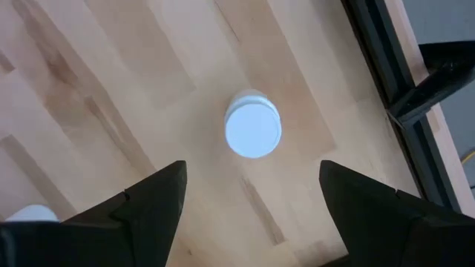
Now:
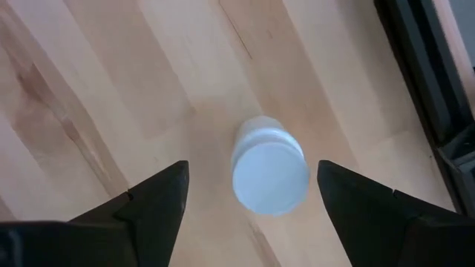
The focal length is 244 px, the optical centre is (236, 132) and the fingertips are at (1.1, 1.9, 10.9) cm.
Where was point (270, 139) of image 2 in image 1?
[254, 102]
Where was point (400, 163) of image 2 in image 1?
[362, 125]
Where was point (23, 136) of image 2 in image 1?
[53, 113]
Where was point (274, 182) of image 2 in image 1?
[257, 132]
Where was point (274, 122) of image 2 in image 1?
[259, 93]
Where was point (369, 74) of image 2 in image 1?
[336, 53]
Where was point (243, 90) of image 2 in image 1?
[233, 68]
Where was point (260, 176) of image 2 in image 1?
[247, 129]
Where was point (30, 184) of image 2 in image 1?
[61, 152]
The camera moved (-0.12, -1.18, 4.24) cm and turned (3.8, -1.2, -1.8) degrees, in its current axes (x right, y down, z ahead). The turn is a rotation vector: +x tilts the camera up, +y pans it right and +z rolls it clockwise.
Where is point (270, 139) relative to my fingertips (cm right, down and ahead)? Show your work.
Same point in image 1: (254, 102)
Lens distortion: small
Corrected for the turn = (254, 102) rotated by (-3.8, 1.2, 1.8) degrees = (260, 119)
Parallax in y = 119 - 139 = -20 px
Pixels from centre = 119 - 132 = -13 px
Depth = (focal length * move down - pixels from centre * move ahead) / parallax = (244 * (-1.18) - (-13) * 4.24) / (-20) = (-287.92 - (-55.12)) / (-20) = -232.8 / (-20) = 11.6 cm
Right of the camera = (x - centre x) * depth / focal length = (270 - 236) * 11.6 / 244 = 1.6 cm
Down from the camera = (y - centre y) * depth / focal length = (139 - 132) * 11.6 / 244 = 0.3 cm
From the fingertips = (right, down, depth) - fingertips = (1.6, 0.3, 11.6) - (1.1, 1.9, 10.9) = (0.5, -1.6, 0.7) cm
Between the fingers? maybe
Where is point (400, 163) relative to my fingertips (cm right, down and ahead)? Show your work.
Same point in image 1: (362, 125)
Lens distortion: small
Corrected for the turn = (362, 125) rotated by (-3.8, 1.2, 1.8) degrees = (369, 145)
Parallax in x = 369 - 400 = -31 px
Pixels from centre = 369 - 236 = 133 px
Depth = (focal length * move right - pixels from centre * move ahead) / parallax = (244 * (-0.12) - 133 * 4.24) / (-31) = (-29.28 - 563.92) / (-31) = -593.2 / (-31) = 19.1 cm
Right of the camera ~ 13.0 cm
Down from the camera ~ 2.5 cm
From the fingertips = (right, down, depth) - fingertips = (13.0, 2.5, 19.1) - (1.1, 1.9, 10.9) = (11.9, 0.6, 8.2) cm
Between the fingers? no
